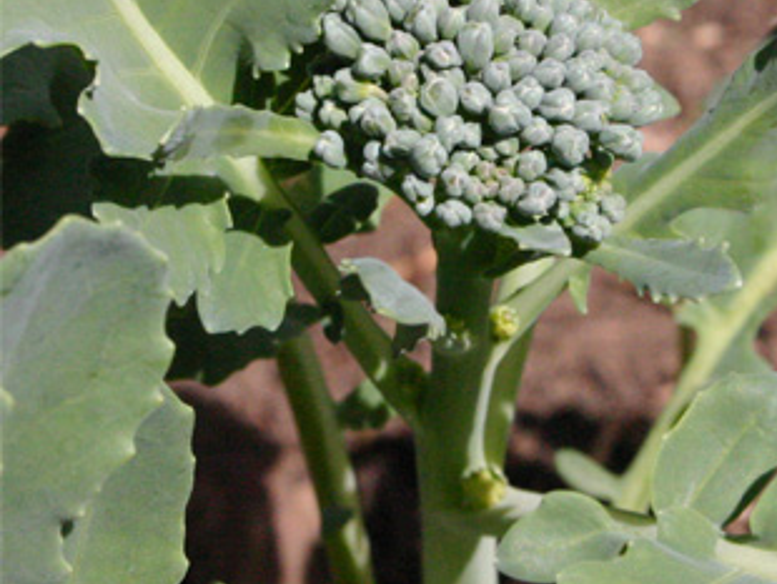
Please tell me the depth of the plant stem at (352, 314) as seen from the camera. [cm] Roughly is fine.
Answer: 43 centimeters from the camera.
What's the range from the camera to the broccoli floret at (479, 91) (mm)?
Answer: It's about 380 millimeters away.
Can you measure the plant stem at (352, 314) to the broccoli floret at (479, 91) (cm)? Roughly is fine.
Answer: Just about 7 centimeters.
